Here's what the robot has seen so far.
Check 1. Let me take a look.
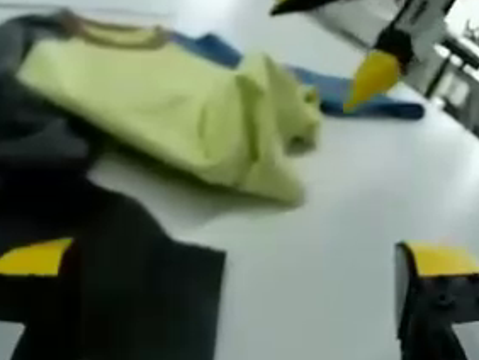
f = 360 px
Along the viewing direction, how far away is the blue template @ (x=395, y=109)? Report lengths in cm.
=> About 49.0 cm
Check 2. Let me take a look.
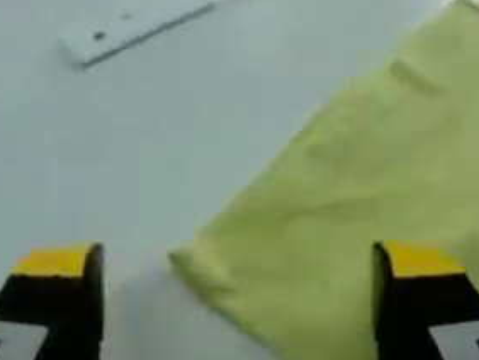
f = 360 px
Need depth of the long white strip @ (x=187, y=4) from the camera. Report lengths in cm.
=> About 28.0 cm
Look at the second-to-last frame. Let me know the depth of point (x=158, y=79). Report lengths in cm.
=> About 31.5 cm
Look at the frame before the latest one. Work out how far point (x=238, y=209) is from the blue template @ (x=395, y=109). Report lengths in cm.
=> About 36.0 cm
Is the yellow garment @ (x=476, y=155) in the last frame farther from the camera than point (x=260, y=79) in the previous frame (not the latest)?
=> No
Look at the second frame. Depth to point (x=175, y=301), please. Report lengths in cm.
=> About 13.7 cm
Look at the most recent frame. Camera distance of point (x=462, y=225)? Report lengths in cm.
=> About 14.3 cm
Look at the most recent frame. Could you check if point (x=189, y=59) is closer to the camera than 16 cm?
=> No
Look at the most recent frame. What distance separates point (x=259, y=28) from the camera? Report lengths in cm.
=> About 25.4 cm
